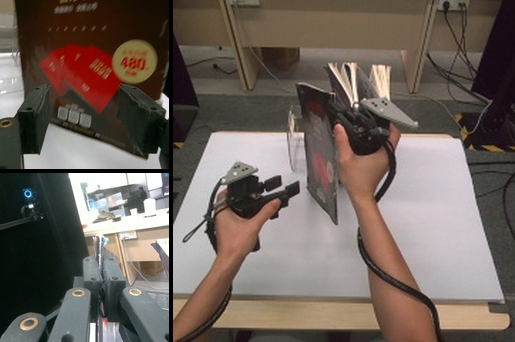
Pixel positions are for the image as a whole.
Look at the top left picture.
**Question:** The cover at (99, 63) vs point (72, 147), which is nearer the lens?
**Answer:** The cover at (99, 63).

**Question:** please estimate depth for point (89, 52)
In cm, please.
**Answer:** 19cm.

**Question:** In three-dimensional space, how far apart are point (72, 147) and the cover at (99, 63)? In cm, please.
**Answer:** 17cm.

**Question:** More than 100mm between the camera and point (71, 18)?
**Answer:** Yes.

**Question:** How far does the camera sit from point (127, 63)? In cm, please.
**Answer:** 18cm.

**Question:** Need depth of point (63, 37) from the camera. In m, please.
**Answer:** 0.20m.

